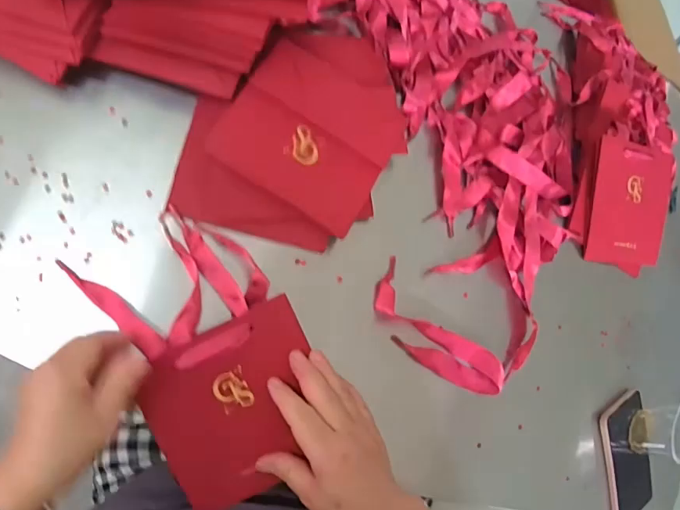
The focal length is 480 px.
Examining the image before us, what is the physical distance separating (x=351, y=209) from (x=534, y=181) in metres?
0.208

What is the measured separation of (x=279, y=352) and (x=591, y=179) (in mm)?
397

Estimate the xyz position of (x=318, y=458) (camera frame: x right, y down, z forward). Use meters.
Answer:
(-0.009, 0.145, 0.322)

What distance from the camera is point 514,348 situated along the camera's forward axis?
0.458 m

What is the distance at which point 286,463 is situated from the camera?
1.129ft

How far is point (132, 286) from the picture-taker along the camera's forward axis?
0.355 meters

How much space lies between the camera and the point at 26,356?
12.68 inches

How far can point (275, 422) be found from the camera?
0.365 m

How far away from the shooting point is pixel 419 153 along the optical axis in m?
0.484

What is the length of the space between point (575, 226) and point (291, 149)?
0.343 m

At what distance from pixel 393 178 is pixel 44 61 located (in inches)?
13.92

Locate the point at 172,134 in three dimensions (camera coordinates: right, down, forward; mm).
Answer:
(-146, -108, 397)

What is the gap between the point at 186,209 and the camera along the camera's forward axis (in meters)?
0.381

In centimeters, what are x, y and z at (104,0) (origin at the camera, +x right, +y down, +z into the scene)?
(-19.5, -22.7, 34.1)

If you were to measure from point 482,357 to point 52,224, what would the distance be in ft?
1.322

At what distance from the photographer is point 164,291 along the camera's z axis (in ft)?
1.182

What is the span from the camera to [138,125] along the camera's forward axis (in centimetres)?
39.1
